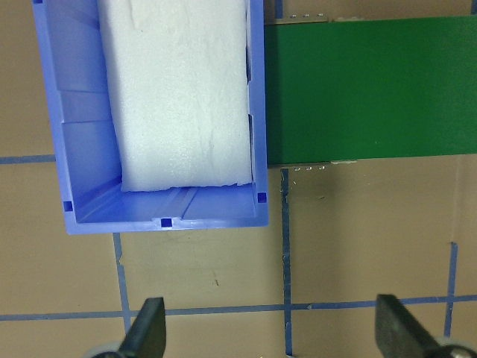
The left/right gap between the gripper fingers and the white foam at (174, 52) measures 4 inches left.
The gripper's remaining advance to be level with the white foam is 11 inches.
In the gripper's camera frame, the direction toward the white foam is up.
